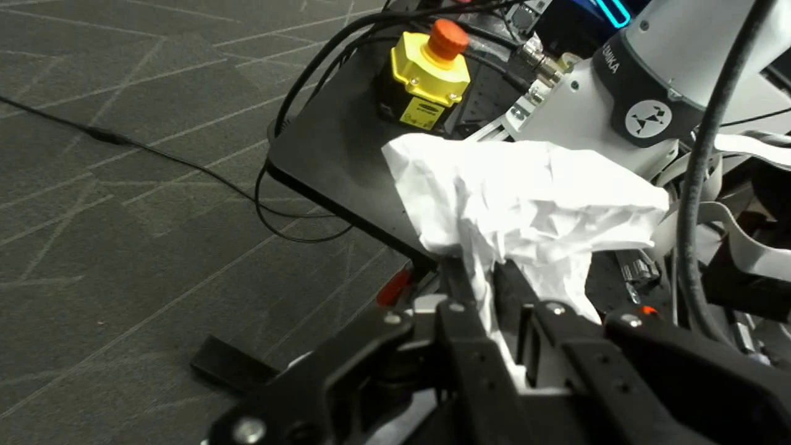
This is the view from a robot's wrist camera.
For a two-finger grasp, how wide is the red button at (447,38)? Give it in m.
around 0.037 metres
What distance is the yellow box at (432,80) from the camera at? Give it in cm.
around 45.5 centimetres
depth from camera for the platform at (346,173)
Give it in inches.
around 16.4 inches
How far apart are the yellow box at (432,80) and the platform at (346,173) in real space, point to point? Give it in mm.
around 134 millimetres
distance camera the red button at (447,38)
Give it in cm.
around 43.7 centimetres
